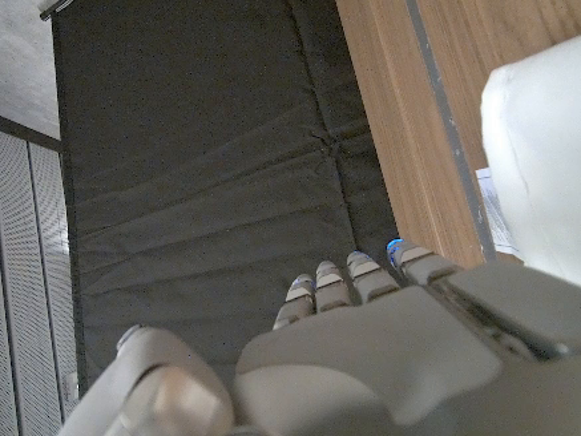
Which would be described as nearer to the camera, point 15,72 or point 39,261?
point 15,72

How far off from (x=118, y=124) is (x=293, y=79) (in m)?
0.508

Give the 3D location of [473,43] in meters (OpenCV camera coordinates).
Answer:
(0.119, -0.105, 0.215)

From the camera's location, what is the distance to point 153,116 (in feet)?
2.530

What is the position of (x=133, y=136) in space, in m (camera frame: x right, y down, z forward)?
(-0.436, -0.208, 0.781)

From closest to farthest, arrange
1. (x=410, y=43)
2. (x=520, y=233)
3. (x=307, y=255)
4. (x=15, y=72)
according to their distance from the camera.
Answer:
(x=520, y=233) → (x=410, y=43) → (x=307, y=255) → (x=15, y=72)

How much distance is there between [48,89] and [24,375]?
1.189 metres

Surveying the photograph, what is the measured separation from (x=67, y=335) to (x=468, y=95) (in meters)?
1.837

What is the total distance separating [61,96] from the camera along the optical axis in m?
0.862

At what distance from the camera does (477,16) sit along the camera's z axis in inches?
8.07

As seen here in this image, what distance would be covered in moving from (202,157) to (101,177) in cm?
32.8

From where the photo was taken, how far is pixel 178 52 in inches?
30.31

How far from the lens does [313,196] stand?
0.644 m

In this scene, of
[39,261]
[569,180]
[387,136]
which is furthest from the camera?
[39,261]

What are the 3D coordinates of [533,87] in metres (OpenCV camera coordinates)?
(0.096, -0.048, 0.132)

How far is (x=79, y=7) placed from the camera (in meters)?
0.889

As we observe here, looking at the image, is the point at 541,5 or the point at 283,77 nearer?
the point at 541,5

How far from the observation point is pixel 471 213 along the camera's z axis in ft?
0.894

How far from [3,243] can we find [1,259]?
0.223ft

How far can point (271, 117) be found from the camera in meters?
0.677

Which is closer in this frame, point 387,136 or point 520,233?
point 520,233

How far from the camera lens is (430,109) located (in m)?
0.302

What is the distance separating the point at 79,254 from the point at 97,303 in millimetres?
145
